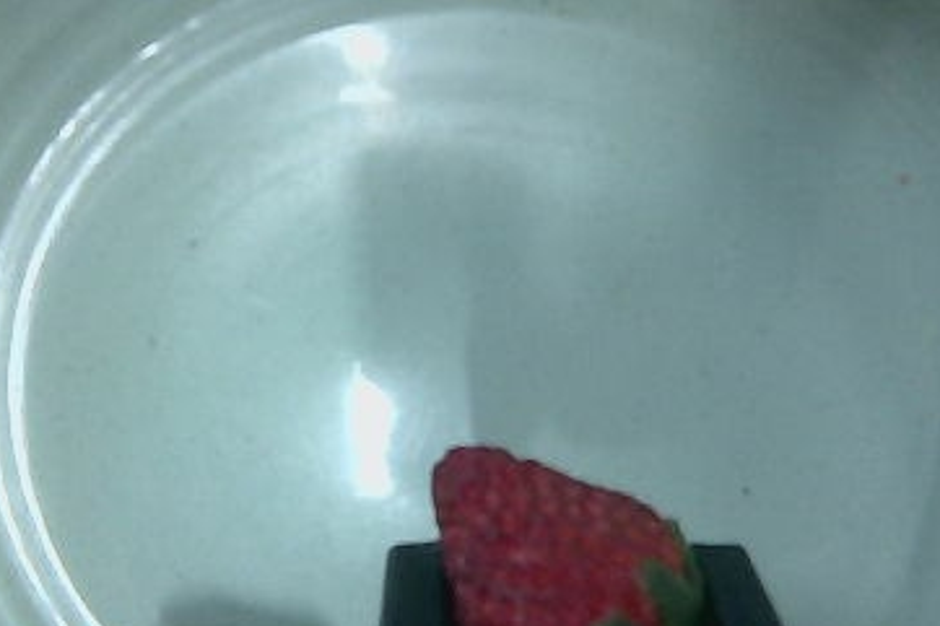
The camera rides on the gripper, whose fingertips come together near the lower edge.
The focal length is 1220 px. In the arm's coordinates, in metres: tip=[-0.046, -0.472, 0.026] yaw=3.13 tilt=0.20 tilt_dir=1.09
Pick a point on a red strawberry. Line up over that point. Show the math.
Red strawberry: at (577, 588)
Going straight down, the gripper lands at: (573, 620)
Gap right in the image ~ 0.001 m
Gap up in the image ~ 0.017 m
Image right, in the arm's axes = (cos(yaw), sin(yaw)) = (cos(3.13), sin(3.13)) = (-1.000, 0.012)
Image up, in the arm's axes = (-sin(yaw), cos(yaw)) = (-0.012, -1.000)
Move = gap right * image right + gap up * image up = 0.001 * (-1.000, 0.012) + 0.017 * (-0.012, -1.000) = (-0.001, -0.017) m
Target = tip + move = (-0.046, -0.472) + (-0.001, -0.017) = (-0.047, -0.489) m
Distance to move = sqrt((-0.001)**2 + (-0.017)**2) = 0.017 m
Lined up to begin with (within 0.02 m)? 0.017 < 0.02, so yes
